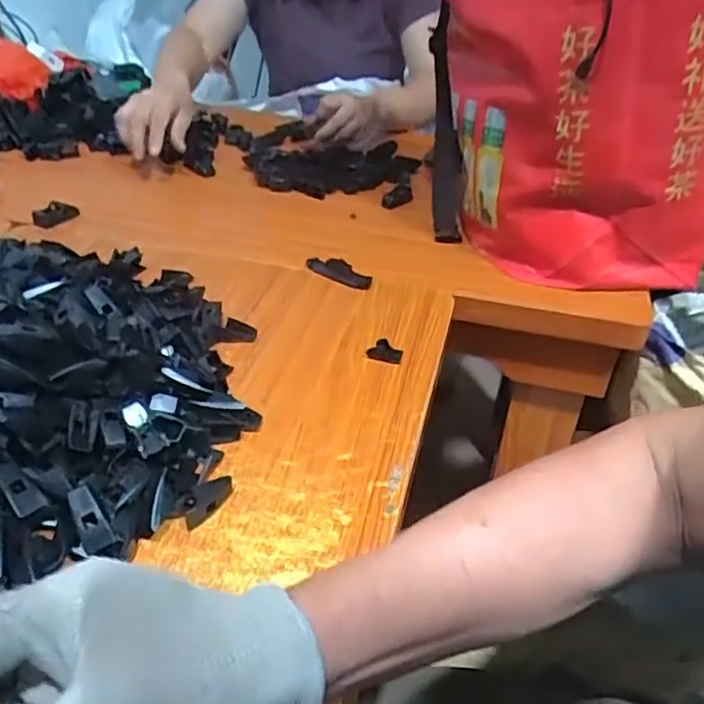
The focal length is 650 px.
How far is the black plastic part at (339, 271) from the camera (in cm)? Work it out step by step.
Edges: (308, 259), (371, 286)
Real size ≈ 7.2 cm
Apparent size = √((371 - 308)² + (286 - 259)²) = 69 px
Depth = focal length · real size / apparent size = 650 · 7.2 / 69 = 67.8 cm
